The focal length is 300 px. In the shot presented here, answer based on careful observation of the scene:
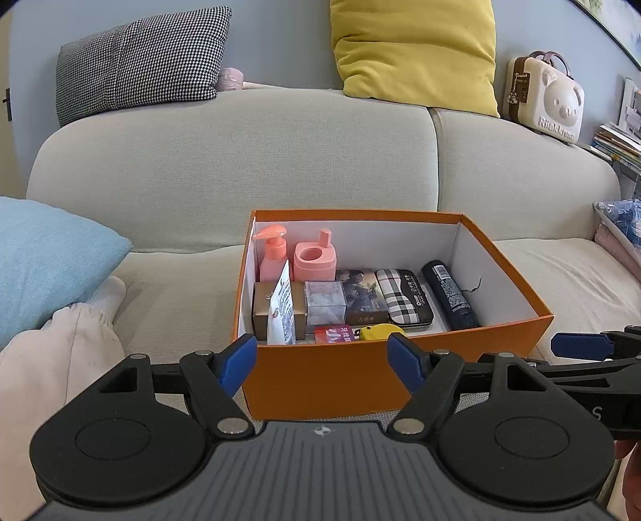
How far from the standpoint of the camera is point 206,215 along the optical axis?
0.503m

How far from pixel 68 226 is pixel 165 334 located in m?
0.205

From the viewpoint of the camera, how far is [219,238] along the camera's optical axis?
519 mm

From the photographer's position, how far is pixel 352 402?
0.760 ft

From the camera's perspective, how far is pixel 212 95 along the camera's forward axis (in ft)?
1.511

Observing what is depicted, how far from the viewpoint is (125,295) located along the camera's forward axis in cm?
38.7

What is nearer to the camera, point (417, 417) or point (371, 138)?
point (417, 417)

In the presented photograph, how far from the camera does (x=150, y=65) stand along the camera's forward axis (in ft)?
1.299

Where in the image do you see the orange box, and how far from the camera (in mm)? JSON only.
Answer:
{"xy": [321, 381], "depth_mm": 209}

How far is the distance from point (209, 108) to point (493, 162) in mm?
584

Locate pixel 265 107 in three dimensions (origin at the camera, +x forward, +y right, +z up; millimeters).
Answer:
(472, -96, 296)

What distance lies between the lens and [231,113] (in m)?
0.464

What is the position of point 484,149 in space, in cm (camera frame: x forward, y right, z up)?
(52.1, 35.1, 25.8)

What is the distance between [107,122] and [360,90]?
1.655 ft

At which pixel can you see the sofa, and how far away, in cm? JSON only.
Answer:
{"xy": [313, 160], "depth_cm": 49.8}

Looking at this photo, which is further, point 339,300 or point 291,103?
point 291,103

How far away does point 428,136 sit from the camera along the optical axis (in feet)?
1.667

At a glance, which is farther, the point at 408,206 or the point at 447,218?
the point at 408,206

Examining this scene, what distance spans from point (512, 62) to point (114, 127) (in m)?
0.958
